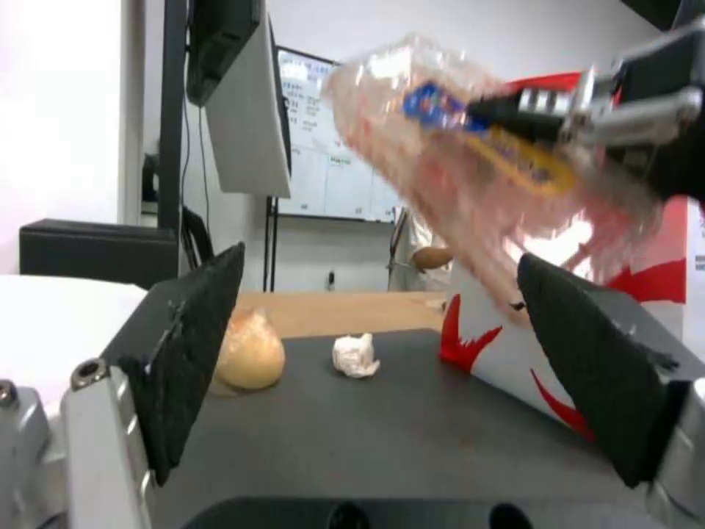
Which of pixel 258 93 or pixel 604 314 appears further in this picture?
pixel 258 93

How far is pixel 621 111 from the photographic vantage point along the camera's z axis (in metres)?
0.18

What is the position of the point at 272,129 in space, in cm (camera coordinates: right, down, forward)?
(-36.9, -47.6, 165.2)

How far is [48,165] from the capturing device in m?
0.58

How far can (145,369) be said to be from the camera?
71 mm

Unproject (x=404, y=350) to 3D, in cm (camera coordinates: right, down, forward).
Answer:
(7.7, 9.3, 52.9)

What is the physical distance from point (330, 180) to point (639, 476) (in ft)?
9.49

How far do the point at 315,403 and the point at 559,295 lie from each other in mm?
296

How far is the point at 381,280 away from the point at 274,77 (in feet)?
6.58

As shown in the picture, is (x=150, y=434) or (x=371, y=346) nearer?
(x=150, y=434)

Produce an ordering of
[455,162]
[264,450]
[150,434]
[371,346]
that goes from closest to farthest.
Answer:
[150,434]
[455,162]
[264,450]
[371,346]

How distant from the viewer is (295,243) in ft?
9.66

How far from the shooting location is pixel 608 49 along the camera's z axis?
154.86 inches

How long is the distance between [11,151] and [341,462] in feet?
2.13

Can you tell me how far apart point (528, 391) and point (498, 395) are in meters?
0.04

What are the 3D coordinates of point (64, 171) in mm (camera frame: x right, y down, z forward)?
(-486, -120, 593)

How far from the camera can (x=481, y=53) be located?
3.33m

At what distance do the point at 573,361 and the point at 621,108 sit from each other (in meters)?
0.14

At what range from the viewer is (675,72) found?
16.4 cm

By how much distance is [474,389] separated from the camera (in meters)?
0.44

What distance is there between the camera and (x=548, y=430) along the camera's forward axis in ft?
1.21

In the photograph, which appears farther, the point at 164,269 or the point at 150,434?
the point at 164,269

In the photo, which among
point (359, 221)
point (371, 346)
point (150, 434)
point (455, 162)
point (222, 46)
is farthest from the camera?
point (359, 221)
